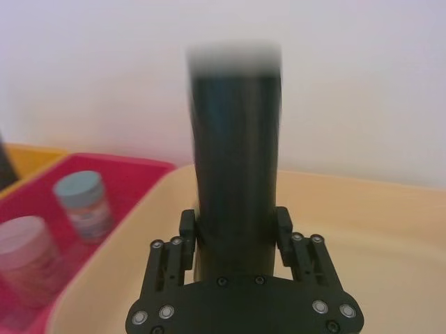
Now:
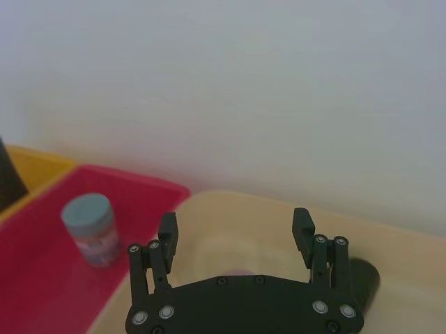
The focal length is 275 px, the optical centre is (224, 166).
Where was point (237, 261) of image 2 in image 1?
hidden
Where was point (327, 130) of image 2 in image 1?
[294, 94]
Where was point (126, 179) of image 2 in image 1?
[115, 161]
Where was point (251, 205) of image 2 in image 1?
hidden
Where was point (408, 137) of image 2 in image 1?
[364, 92]
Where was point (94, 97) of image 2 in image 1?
[82, 89]
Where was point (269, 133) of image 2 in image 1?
hidden
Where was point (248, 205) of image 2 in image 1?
hidden
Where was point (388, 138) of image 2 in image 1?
[348, 95]
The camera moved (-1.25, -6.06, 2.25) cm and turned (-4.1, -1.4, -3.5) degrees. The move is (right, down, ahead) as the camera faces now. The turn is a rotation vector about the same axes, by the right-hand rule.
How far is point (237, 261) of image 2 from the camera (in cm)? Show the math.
Match in image 1: hidden, so can't triangulate
Depth by eye: about 33.7 cm
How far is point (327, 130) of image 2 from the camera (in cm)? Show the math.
Match in image 1: (294, 94)
Lens distortion: small
Corrected for the turn = (294, 94) rotated by (4.1, 1.4, 3.5) degrees = (308, 77)
Shift in y = 77 - 130 = -53 px
Pixels from centre = 77 - 166 = -89 px
Depth = (focal length * move down - pixels from centre * move ahead) / shift = (275 * (-6.06) - (-89) * 2.25) / (-53) = (-1666.5 - (-200.25)) / (-53) = -1466.25 / (-53) = 27.7 cm
